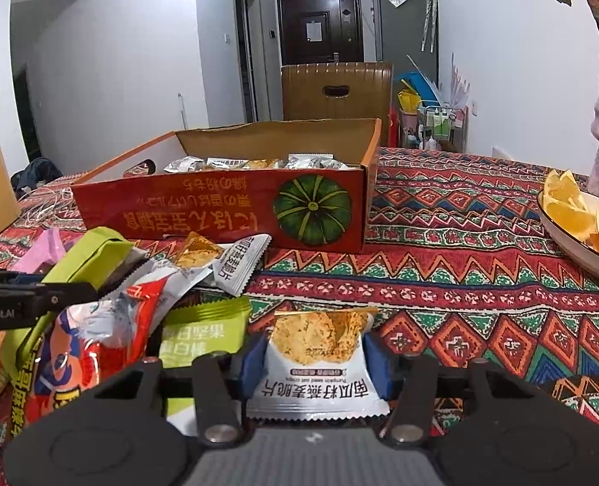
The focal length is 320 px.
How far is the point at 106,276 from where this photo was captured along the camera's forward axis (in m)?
0.210

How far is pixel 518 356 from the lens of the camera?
0.139 meters

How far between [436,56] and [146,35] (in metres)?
2.580

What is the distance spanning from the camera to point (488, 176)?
38.2 centimetres

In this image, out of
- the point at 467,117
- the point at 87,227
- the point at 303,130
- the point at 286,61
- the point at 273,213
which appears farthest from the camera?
the point at 286,61

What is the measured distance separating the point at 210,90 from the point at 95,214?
105.17 inches

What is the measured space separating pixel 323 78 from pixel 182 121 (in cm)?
203.0

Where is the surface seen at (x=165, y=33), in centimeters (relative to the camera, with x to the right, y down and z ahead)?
(-119.9, -186.7, 216.6)

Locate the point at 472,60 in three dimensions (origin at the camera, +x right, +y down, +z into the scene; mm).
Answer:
(919, -1024, 1331)

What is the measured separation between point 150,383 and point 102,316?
0.327ft

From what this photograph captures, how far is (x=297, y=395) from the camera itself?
0.112 metres

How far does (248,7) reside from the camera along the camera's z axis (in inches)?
120.85

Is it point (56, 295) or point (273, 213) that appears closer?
point (56, 295)

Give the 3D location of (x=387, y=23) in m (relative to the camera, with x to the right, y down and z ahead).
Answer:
(0.721, -1.923, 2.185)

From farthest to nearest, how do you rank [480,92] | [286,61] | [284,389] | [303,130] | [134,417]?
[286,61] > [480,92] > [303,130] > [284,389] > [134,417]

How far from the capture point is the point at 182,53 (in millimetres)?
2260

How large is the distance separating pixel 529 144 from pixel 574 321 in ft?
3.174

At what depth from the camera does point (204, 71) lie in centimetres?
238.2

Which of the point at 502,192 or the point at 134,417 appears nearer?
the point at 134,417

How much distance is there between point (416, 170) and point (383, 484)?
1.365ft

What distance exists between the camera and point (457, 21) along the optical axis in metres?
1.475

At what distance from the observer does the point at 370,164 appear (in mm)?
215

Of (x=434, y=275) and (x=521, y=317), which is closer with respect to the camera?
(x=521, y=317)
